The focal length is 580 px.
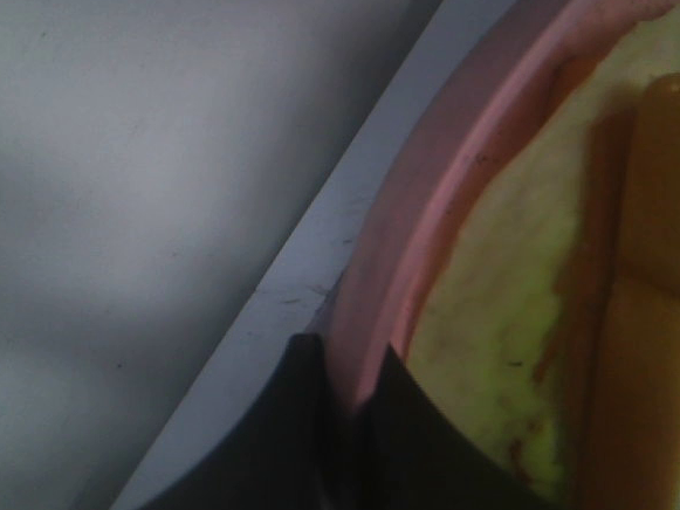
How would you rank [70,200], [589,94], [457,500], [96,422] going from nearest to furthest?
[457,500] < [589,94] < [70,200] < [96,422]

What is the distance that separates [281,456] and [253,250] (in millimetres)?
121

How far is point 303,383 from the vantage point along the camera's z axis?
95 millimetres

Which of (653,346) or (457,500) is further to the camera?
(653,346)

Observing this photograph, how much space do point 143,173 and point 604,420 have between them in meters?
0.131

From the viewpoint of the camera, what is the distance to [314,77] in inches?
7.19

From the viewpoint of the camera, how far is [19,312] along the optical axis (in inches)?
6.17

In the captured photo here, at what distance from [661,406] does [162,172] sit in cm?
13.5

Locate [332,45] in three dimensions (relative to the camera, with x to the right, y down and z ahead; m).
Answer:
(-0.002, -0.066, 0.182)

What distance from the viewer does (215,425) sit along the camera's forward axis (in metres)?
0.160

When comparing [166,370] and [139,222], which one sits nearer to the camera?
[139,222]

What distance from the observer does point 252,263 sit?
0.632 feet

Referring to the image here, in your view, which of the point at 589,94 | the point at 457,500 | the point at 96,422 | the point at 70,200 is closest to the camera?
the point at 457,500

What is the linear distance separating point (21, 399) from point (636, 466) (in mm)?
155

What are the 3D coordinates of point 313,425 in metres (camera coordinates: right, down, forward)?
(-0.004, 0.025, 0.087)

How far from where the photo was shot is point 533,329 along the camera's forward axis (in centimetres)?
13.5

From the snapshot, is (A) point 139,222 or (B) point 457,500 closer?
(B) point 457,500

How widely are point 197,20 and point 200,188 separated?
47 mm

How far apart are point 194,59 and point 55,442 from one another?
11.9 centimetres

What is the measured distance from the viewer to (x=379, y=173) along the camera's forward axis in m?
0.163

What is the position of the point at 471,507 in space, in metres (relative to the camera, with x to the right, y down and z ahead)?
(0.014, 0.027, 0.064)

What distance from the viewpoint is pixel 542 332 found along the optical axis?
13.6 cm

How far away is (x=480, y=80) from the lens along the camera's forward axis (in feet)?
0.311
